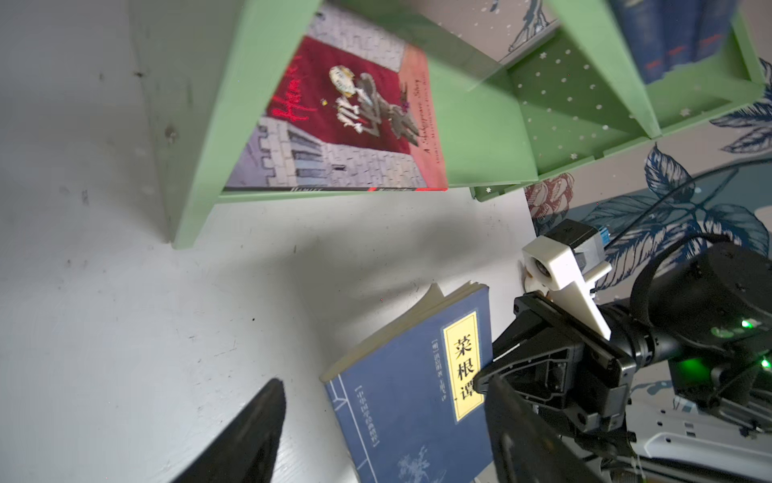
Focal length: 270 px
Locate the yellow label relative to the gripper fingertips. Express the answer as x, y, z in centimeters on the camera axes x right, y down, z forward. 6.0, 2.3, 11.3
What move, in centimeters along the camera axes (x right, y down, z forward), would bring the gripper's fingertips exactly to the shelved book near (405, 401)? 1.6, 5.7, 9.5
